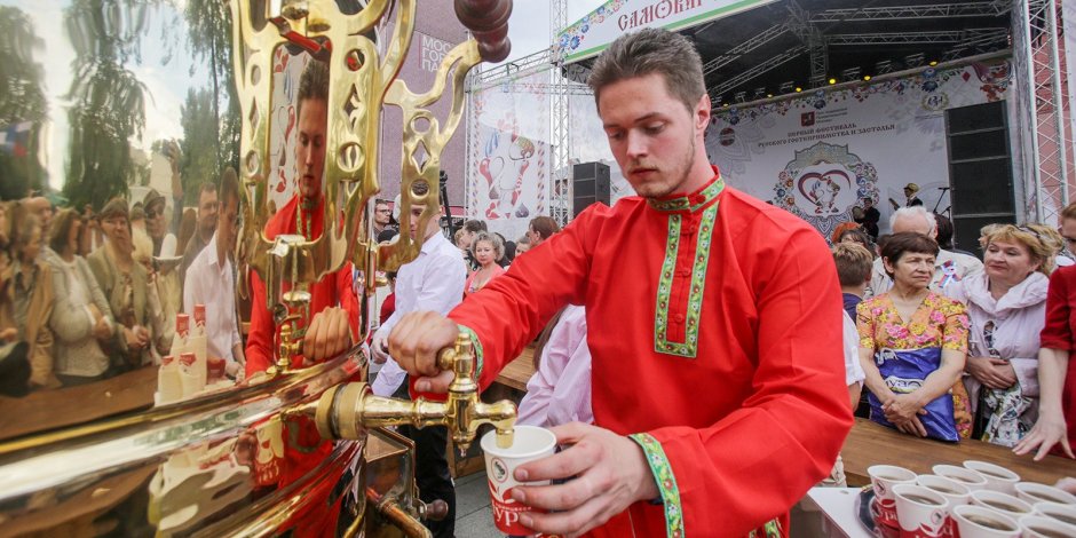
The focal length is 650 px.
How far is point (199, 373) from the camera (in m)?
0.484
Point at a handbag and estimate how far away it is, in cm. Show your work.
Location: (910, 381)
Edges: (885, 348), (952, 441)
Size in the image = sqrt((952 - 885)^2 + (441 - 348)^2) = 115 px
Actual size ≈ 34.0 cm
Distance from the camera = focal length * actual size / size in the image = 650 * 34.0 / 115 = 192.2 cm
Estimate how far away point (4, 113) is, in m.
0.395
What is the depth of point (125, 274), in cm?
44.3
